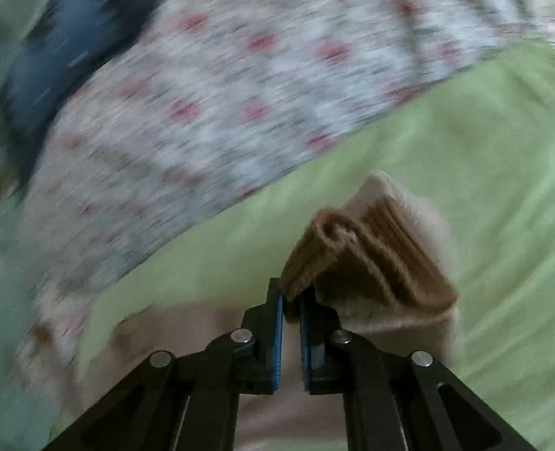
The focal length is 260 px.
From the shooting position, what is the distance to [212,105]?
0.337 meters

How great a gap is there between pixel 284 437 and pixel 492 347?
185 millimetres

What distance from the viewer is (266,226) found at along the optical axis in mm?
369

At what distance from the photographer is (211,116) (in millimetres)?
344

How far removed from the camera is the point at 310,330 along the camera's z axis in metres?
0.087

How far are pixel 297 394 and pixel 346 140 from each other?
1.094 feet

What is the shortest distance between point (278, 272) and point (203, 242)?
178 mm

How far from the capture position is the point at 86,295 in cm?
62.0

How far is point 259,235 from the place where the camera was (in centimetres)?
36.8

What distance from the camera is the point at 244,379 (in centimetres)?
6.7

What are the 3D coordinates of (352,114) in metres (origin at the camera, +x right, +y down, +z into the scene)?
(0.109, -0.164, 0.349)

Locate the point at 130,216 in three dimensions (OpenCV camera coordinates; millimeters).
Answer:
(-285, -16, 448)

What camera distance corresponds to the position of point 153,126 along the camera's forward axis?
342 mm

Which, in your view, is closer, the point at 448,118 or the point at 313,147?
the point at 448,118

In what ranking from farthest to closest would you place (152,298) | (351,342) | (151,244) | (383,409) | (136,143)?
(151,244) → (152,298) → (136,143) → (351,342) → (383,409)

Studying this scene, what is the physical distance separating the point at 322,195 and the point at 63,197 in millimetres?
496

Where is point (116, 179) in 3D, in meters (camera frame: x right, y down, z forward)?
(-0.281, -0.078, 0.388)

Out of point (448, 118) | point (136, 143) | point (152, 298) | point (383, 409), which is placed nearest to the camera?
point (383, 409)

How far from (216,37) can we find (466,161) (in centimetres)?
35.7

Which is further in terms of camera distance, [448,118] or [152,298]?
[152,298]

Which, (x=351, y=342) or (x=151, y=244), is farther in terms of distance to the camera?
(x=151, y=244)

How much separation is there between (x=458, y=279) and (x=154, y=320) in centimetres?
42.7

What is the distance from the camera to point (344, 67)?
31.3 cm
